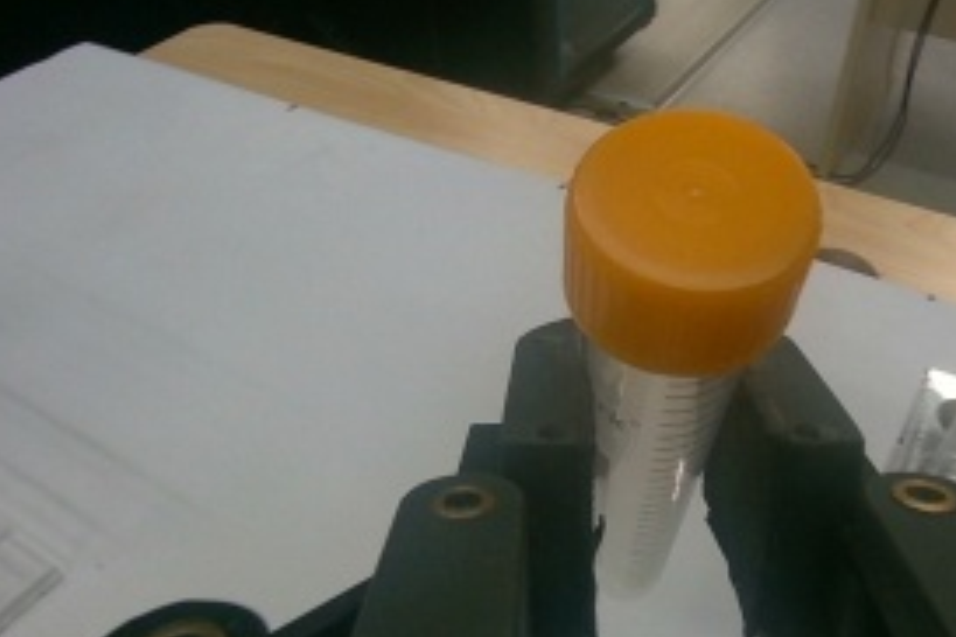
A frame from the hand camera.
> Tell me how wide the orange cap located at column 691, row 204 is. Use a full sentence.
Side to side, the width of the orange cap located at column 691, row 204 is about 2 cm.
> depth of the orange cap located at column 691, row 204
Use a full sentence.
The estimated depth of the orange cap located at column 691, row 204 from the camera is 6 cm.
